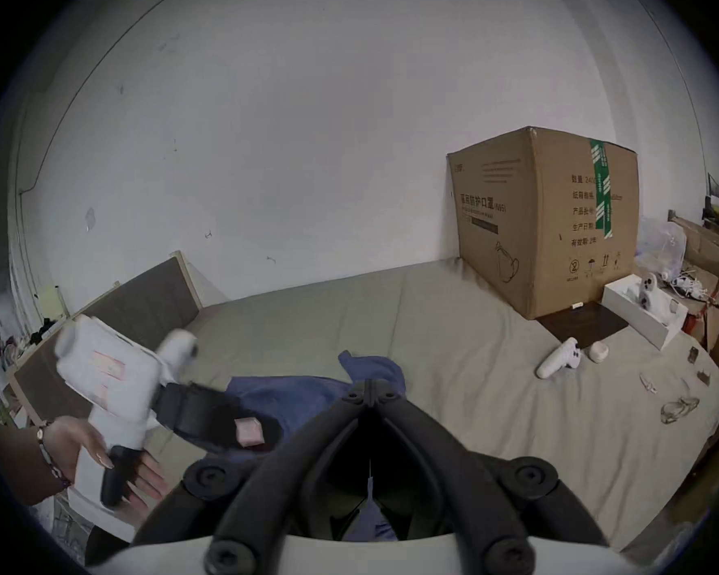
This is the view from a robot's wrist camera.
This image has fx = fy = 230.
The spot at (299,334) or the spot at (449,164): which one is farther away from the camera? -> The spot at (449,164) is the farther one.
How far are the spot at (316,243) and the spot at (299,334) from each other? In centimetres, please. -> Around 50.7 cm, point to point.
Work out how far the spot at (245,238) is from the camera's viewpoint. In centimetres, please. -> Its depth is about 106.5 cm.
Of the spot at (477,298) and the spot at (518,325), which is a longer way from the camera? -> the spot at (477,298)
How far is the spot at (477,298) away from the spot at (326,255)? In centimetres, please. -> Roughly 70.2 cm in a straight line.
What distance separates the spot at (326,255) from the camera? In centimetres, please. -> Estimated at 108.8 cm.
